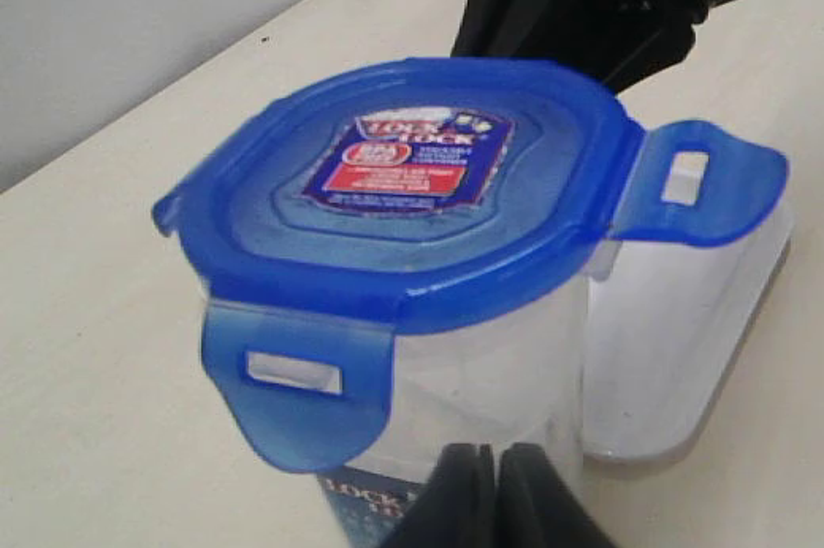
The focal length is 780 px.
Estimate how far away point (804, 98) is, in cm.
46.4
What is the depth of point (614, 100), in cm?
15.7
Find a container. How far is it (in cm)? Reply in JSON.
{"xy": [396, 236], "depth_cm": 13.5}
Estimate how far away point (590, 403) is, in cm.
31.8
